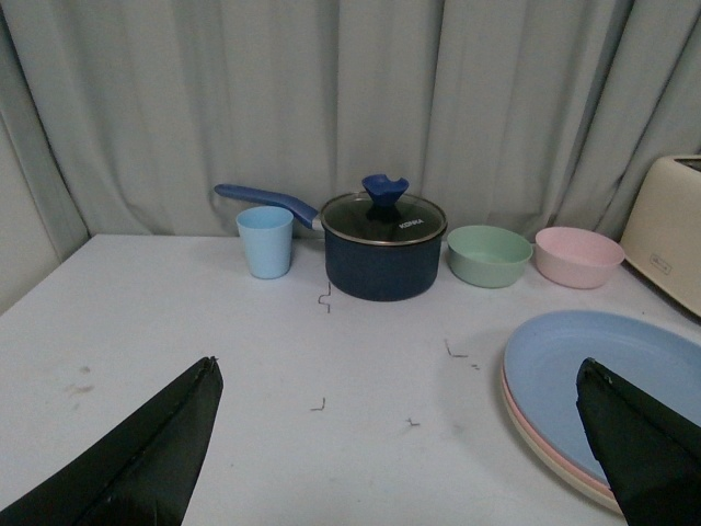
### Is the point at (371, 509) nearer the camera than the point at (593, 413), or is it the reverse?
the point at (593, 413)

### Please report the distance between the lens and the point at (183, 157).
619mm

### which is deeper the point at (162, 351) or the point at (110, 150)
the point at (110, 150)

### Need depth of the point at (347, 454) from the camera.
378mm

